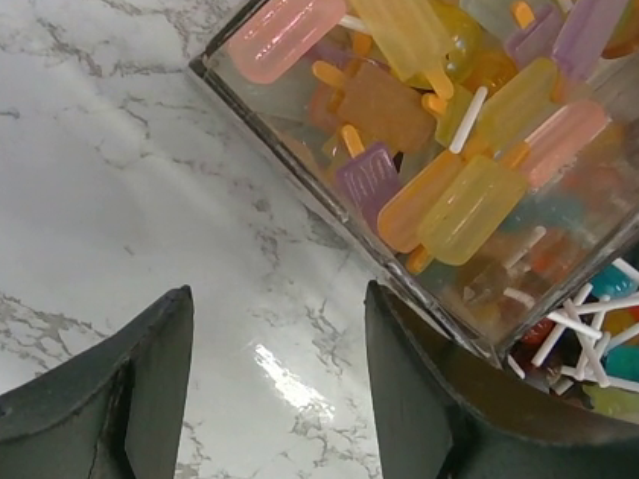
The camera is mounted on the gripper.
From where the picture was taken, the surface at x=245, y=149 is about 6.3 in away.
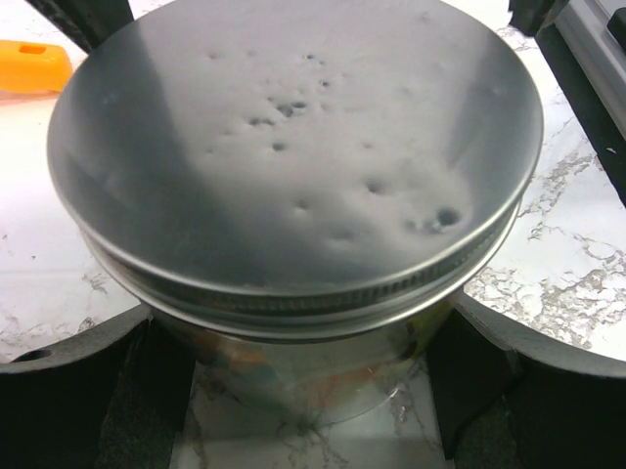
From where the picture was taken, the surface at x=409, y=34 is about 2.9 in away.
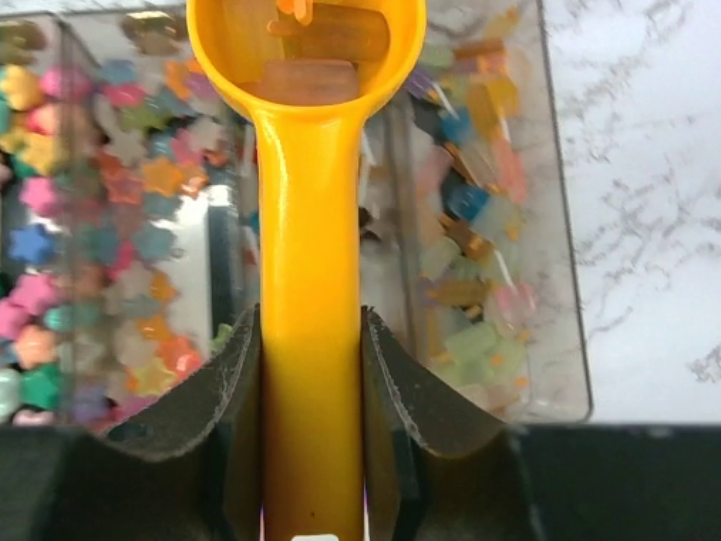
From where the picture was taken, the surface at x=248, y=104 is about 4.9 in away.
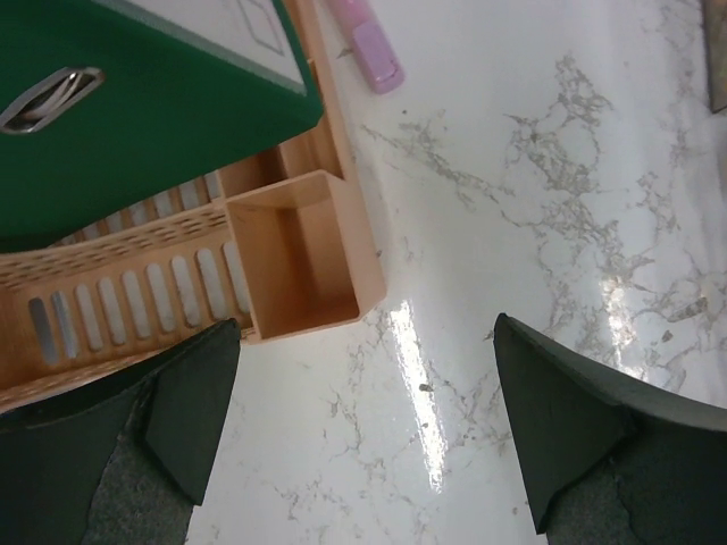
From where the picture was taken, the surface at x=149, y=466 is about 3.5 in away.
